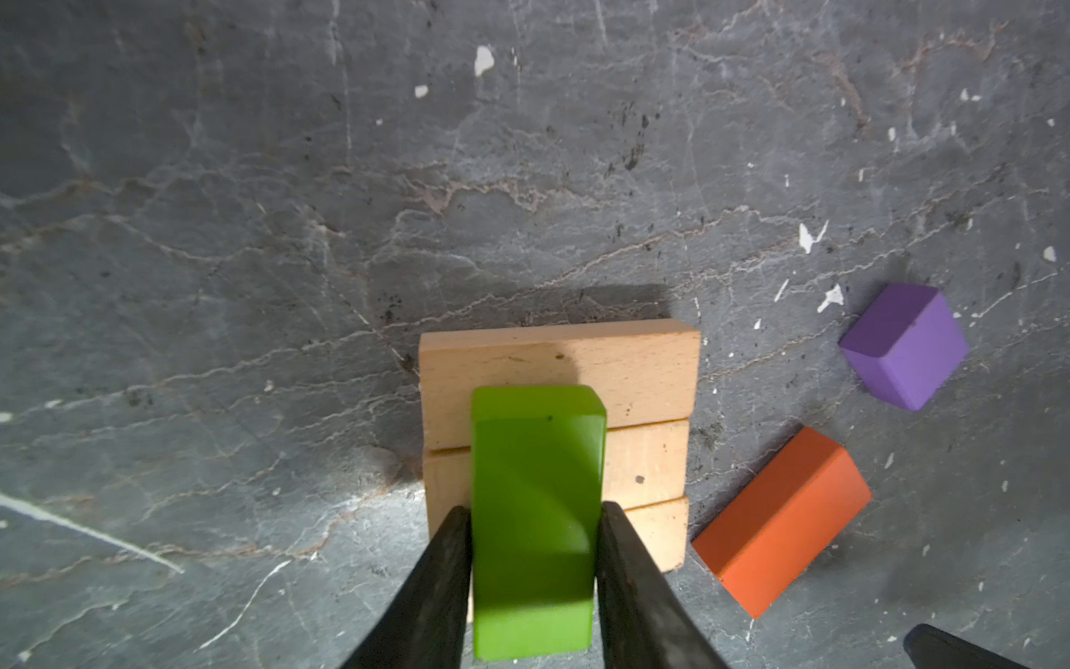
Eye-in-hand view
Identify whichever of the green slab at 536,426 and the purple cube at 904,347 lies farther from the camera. the purple cube
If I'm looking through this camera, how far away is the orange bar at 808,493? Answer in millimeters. 128 millimeters
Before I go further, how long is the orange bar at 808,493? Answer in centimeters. 5.9 centimeters
